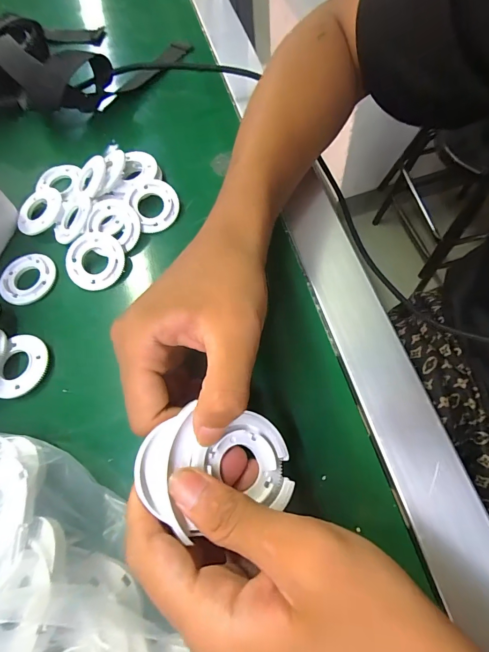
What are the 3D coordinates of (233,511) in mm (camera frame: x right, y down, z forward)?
(-4, 72, 134)

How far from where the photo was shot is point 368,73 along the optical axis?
25.8 cm

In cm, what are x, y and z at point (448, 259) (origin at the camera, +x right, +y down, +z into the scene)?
(61.3, -20.1, 104.4)

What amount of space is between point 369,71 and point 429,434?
0.842ft

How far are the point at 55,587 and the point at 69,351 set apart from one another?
137mm

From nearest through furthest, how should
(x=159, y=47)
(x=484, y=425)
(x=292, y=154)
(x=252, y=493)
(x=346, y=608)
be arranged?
(x=346, y=608), (x=252, y=493), (x=292, y=154), (x=484, y=425), (x=159, y=47)

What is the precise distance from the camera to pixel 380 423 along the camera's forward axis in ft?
0.66

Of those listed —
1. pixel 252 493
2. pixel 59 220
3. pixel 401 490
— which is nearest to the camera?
pixel 252 493

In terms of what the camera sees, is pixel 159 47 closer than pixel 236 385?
No

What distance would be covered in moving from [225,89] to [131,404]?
0.32m

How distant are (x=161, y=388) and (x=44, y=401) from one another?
11.4 cm

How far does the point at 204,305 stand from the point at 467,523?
0.18m

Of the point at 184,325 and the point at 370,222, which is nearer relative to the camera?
the point at 184,325

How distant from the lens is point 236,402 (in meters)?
0.14

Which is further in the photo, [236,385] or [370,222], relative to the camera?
[370,222]

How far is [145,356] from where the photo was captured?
0.15 metres

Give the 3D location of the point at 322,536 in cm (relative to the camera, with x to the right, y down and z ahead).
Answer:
(2.7, 7.3, 12.0)

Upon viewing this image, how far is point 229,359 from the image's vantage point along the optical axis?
0.475 feet

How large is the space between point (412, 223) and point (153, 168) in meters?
1.25

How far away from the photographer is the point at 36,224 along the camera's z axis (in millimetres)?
275

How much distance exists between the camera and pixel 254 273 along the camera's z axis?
0.561 ft

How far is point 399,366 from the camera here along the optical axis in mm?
209

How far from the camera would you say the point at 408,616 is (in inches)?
4.24
